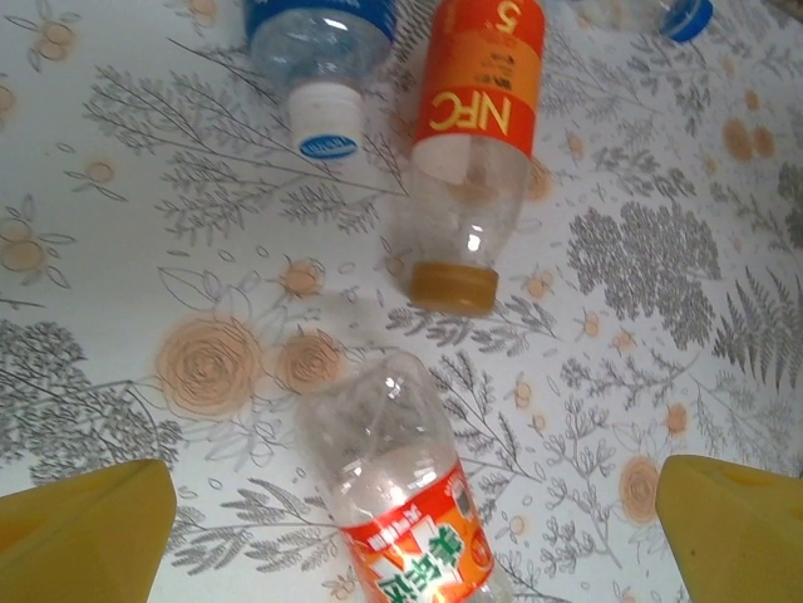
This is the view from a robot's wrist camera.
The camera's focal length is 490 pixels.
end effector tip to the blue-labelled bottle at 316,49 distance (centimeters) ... 17.1
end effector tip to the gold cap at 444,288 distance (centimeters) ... 12.6
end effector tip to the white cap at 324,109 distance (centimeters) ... 15.3
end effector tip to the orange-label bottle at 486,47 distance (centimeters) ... 19.3
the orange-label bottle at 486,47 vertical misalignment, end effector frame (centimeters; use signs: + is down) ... -8.0
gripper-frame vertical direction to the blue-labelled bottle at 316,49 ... up
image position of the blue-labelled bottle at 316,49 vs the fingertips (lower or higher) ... higher
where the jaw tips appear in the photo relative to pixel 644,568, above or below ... above
